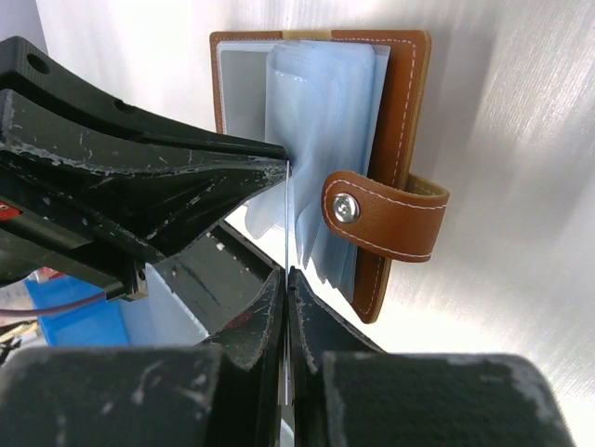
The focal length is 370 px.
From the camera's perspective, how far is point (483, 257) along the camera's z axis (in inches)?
5.39

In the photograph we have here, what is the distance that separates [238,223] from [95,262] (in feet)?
0.383

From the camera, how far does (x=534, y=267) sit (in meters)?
0.125

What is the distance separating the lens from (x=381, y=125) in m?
0.126

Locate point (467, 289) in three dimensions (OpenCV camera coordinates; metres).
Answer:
(0.069, 0.025, 0.146)

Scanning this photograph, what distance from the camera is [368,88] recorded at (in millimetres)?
122

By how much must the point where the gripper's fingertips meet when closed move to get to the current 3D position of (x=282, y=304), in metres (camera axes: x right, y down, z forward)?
(-0.001, 0.002, -0.046)

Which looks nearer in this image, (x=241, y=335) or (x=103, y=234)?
(x=241, y=335)

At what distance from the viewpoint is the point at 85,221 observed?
0.140m

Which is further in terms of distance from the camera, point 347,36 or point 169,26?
point 169,26

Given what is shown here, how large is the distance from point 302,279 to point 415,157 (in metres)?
0.067

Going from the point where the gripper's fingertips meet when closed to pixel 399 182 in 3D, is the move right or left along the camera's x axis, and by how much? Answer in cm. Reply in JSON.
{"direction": "right", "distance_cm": 3.8}

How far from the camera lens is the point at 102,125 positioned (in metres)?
0.140

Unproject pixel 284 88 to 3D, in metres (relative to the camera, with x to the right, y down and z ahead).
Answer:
(-0.006, -0.061, 0.162)

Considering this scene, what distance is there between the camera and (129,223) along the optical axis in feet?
0.524

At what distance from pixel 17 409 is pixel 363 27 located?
0.157 metres

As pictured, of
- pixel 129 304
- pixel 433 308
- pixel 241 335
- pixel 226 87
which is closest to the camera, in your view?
pixel 241 335

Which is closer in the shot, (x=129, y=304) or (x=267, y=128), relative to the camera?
(x=267, y=128)

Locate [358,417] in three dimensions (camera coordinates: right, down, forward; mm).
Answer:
(5, 16, 30)

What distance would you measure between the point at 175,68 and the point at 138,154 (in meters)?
0.152

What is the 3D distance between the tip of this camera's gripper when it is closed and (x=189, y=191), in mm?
63

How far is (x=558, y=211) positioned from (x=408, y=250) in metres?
0.051

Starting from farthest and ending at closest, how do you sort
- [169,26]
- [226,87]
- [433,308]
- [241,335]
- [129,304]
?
[129,304] → [169,26] → [226,87] → [433,308] → [241,335]

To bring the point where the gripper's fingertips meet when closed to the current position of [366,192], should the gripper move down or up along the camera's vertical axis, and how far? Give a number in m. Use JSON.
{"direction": "up", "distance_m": 0.030}

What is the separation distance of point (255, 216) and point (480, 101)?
12.9cm

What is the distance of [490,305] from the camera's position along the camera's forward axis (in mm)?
141

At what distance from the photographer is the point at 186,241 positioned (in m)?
0.187
